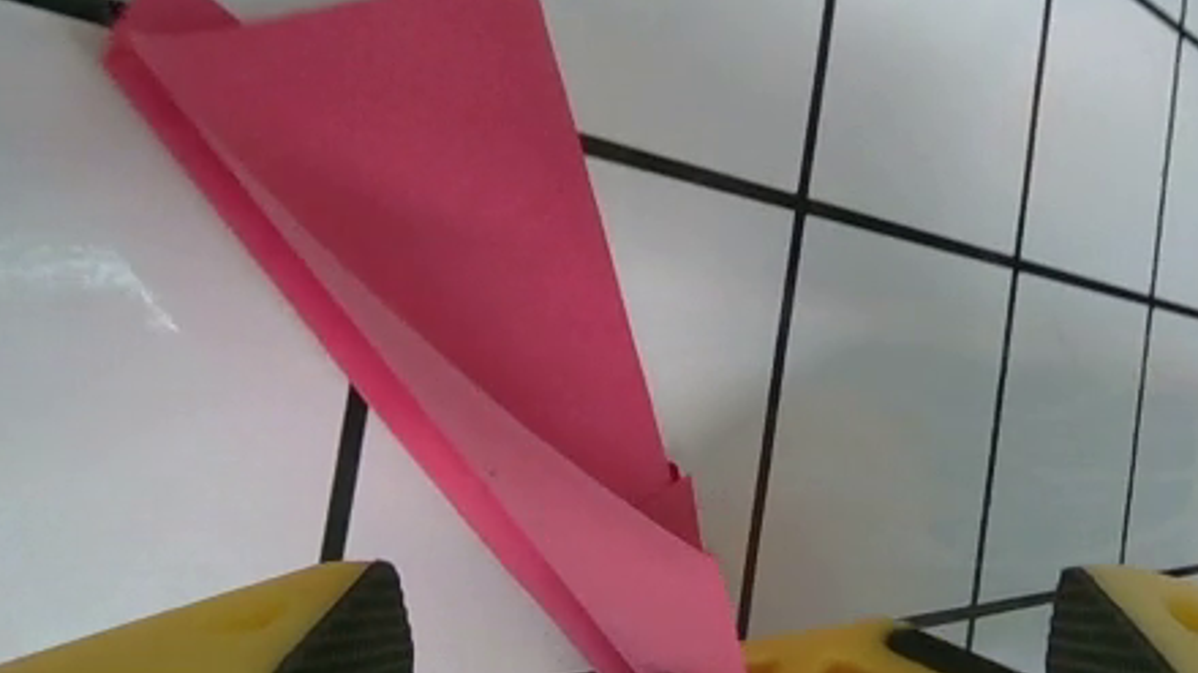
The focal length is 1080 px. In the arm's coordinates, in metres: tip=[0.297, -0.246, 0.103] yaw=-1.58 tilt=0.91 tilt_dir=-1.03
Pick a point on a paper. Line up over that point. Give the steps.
Paper: pixel (382, 145)
Spot straight below the gripper: (257, 439)
Error right in the picture ≈ 0.021 m
Error up in the picture ≈ 0.043 m
Picture right, in the arm's axes = (cos(yaw), sin(yaw)) = (cos(-1.58), sin(-1.58)) = (-0.009, -1.000)
Picture up, in the arm's axes = (-sin(yaw), cos(yaw)) = (1.000, -0.009)
Move = error right × picture right + error up × picture up = 0.021 × (-0.009, -1.000) + 0.043 × (1.000, -0.009) = (0.043, -0.021) m
New position = tip + move = (0.297, -0.246) + (0.043, -0.021) = (0.340, -0.267) m
Length of the move = √(0.043² + (-0.021)²) = 0.048 m
Lined up before moving (within 0.02 m)? 0.048 ≥ 0.02, so no
